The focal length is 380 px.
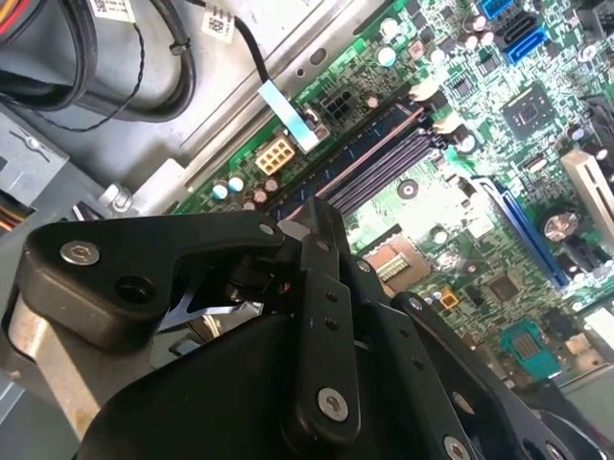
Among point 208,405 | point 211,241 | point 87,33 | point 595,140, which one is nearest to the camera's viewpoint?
point 208,405

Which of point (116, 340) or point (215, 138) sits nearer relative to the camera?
point (116, 340)

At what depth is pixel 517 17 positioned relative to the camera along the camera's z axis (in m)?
0.170

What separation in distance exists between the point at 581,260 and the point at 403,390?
8.90 inches

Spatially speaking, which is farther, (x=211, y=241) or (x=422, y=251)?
(x=422, y=251)

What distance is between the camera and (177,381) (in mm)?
62

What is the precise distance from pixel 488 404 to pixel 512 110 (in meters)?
0.162

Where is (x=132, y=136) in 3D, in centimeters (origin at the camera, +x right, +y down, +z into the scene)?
(-9.5, -5.1, 20.7)

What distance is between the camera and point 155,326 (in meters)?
0.070

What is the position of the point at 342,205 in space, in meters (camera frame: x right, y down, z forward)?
(0.020, -0.013, 0.212)

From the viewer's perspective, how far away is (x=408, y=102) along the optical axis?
173 millimetres

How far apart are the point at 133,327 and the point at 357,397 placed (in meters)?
0.041

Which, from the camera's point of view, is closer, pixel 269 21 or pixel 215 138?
pixel 269 21

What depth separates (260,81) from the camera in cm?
19.6

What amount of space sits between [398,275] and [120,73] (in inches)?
7.66

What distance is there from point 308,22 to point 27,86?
0.132 metres

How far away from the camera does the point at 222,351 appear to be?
0.072 m

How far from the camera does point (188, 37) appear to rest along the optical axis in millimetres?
178

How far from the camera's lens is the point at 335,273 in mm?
107

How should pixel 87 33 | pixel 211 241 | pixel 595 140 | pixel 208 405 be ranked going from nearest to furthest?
pixel 208 405, pixel 211 241, pixel 87 33, pixel 595 140

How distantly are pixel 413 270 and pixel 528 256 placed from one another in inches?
2.96

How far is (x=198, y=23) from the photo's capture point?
0.180m

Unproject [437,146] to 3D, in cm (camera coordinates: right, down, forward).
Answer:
(6.5, -4.1, 18.8)
